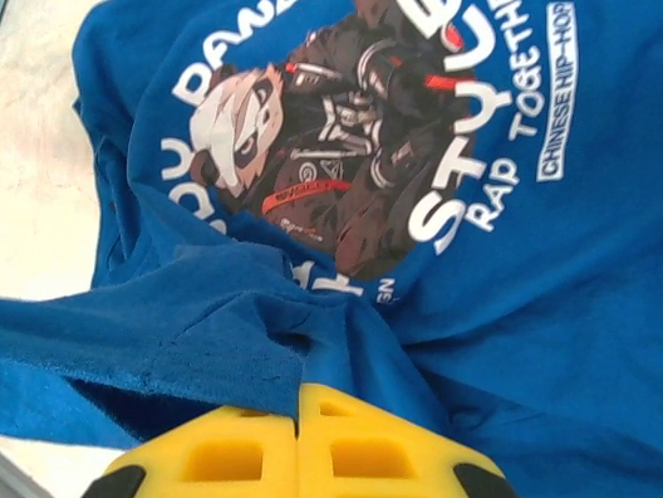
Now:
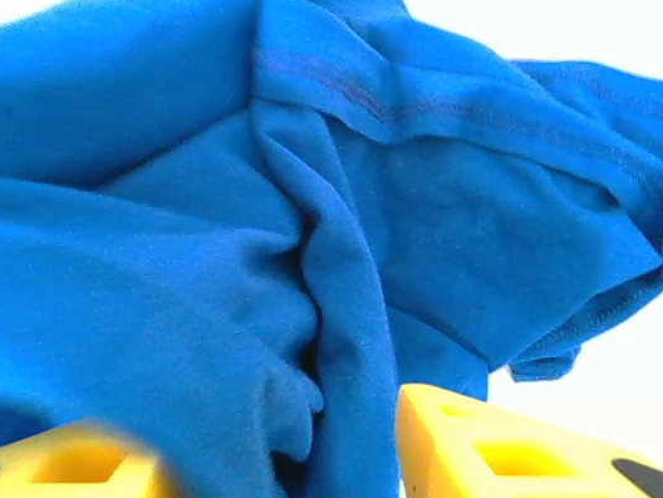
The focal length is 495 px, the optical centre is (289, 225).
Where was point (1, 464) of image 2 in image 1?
on the gripper
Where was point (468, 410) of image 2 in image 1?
on the gripper
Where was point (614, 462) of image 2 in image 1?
on the gripper
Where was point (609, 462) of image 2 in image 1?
on the gripper
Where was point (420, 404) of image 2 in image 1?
on the gripper
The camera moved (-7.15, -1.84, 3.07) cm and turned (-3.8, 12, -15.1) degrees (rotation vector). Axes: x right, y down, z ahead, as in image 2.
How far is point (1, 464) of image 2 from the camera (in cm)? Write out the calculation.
Match in image 1: it moves with the camera, so can't triangulate
Depth ≈ 6.4 cm
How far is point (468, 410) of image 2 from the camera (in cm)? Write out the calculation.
Match in image 1: it moves with the camera, so can't triangulate
Depth ≈ 7.8 cm
